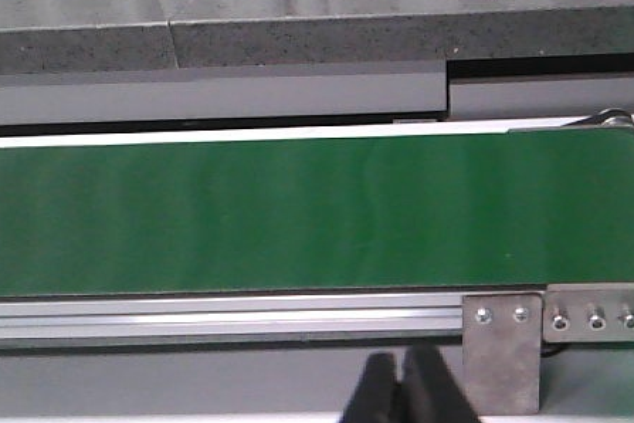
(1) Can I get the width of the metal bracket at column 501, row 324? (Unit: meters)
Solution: Around 0.033 meters across.
